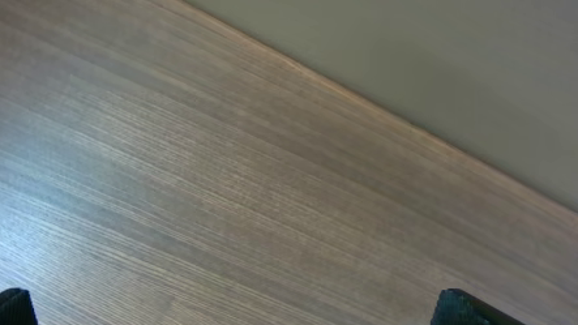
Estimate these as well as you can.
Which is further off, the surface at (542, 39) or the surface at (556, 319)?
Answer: surface at (556, 319)
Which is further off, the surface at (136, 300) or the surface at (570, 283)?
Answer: surface at (570, 283)
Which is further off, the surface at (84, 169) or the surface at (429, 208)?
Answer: surface at (429, 208)
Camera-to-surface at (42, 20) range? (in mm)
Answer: 412
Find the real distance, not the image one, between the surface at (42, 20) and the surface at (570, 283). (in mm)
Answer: 626
